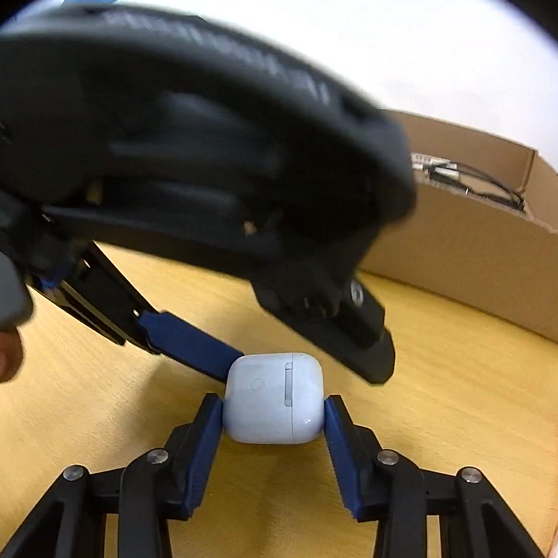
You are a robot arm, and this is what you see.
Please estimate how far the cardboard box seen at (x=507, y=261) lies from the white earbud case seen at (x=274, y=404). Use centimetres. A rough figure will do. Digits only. 15
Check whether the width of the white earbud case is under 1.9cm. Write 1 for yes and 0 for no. 0
